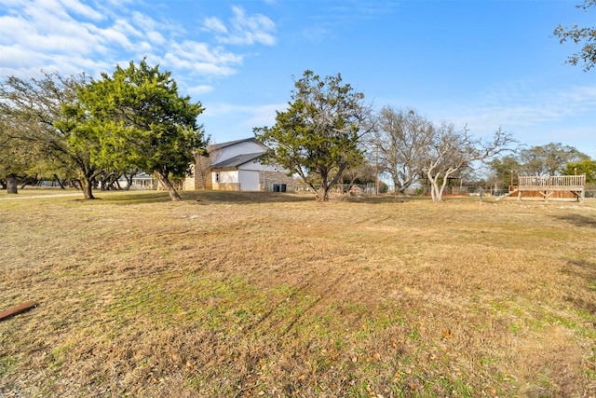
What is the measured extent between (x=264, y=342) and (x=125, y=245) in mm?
4717

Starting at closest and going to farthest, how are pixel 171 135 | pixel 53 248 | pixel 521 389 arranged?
pixel 521 389 → pixel 53 248 → pixel 171 135

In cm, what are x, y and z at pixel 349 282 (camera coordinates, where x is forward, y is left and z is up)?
(417, -72, -116)

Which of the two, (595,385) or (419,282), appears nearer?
(595,385)

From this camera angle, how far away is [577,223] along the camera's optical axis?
34.0 ft

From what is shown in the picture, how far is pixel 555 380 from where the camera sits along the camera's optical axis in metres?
2.23

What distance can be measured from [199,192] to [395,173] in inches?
739

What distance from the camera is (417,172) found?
29734 mm

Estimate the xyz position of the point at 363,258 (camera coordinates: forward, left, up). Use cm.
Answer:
(544, -119, -108)

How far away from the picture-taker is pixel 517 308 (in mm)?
3398

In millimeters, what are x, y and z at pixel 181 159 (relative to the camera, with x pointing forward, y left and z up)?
(14383, 5582, 1868)

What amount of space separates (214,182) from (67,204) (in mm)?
18519

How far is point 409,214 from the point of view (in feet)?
41.7

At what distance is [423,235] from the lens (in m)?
7.90

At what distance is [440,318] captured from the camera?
315 cm

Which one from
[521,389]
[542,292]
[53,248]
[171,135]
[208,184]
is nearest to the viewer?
[521,389]

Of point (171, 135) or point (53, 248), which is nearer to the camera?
point (53, 248)

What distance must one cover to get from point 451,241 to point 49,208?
572 inches

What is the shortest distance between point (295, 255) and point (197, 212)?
7.13 m

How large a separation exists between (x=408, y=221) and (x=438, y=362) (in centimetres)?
873

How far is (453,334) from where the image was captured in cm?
284

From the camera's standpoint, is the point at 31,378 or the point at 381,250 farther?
the point at 381,250

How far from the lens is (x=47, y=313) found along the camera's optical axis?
10.3ft
